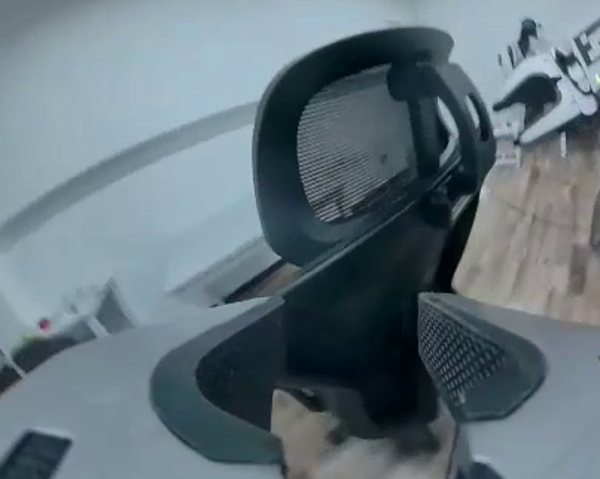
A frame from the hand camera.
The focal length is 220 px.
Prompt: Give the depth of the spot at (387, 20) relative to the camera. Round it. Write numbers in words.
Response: one hundred ninety-two centimetres

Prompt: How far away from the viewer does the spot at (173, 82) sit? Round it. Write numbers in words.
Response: one hundred thirty centimetres

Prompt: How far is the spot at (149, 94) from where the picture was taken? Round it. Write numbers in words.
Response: one hundred twenty-five centimetres

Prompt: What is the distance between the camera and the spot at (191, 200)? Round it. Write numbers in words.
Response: one hundred sixty-eight centimetres

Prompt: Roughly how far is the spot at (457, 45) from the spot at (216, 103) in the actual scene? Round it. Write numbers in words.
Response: three hundred twenty-eight centimetres

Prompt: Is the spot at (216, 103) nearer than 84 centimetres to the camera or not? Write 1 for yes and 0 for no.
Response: 0

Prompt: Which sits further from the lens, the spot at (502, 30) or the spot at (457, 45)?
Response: the spot at (457, 45)

